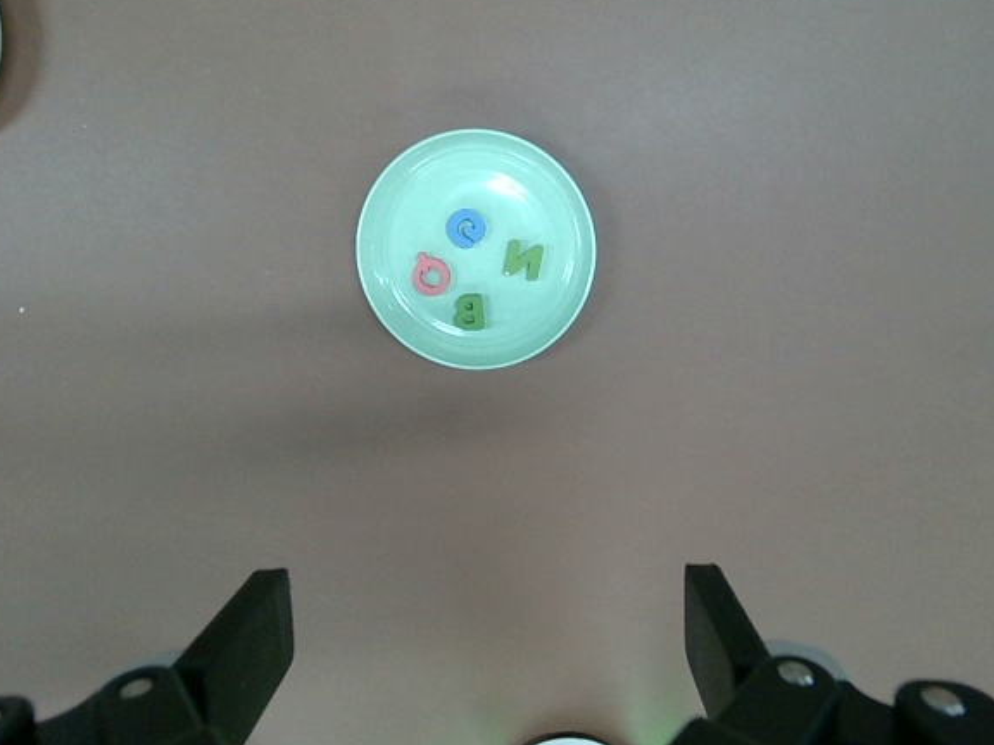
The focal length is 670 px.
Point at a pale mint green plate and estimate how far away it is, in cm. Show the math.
Pixel: (477, 245)
Opposite edges: (476, 130), (476, 368)
Apparent size = 368 - 130 = 238 px
Actual size ≈ 19.8 cm
Distance from the camera = focal length × actual size / apparent size = 670 × 19.8 / 238 = 55.7 cm
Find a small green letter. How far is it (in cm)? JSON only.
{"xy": [518, 259], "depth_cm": 57.1}
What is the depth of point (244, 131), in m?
0.560
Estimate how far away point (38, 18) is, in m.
0.545
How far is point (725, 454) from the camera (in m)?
0.608
